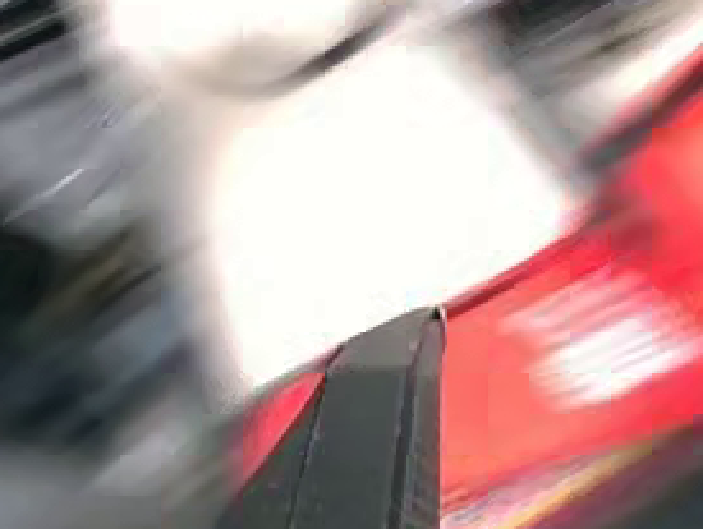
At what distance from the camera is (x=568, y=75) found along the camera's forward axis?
0.304 metres

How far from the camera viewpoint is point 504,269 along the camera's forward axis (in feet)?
0.881

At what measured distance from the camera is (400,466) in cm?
7.1

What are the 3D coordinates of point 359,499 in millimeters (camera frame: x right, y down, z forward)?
(1, 16, 68)

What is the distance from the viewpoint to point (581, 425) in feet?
0.718

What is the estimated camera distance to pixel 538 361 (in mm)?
233

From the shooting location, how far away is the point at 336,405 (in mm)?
77

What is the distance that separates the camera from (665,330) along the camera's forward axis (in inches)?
8.95

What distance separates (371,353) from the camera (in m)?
0.085

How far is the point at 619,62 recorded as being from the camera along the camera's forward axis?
0.985 ft
